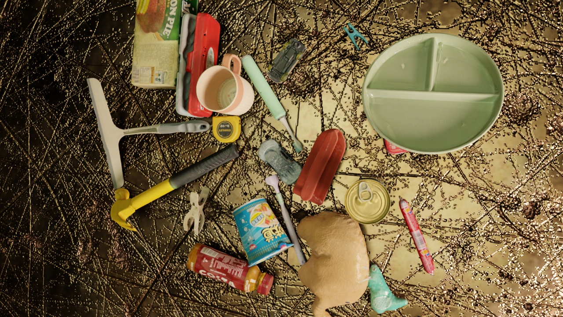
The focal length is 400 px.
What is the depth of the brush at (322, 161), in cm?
75.8
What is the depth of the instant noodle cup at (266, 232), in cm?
78.3
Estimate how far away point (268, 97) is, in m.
0.791
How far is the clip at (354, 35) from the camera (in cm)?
76.7
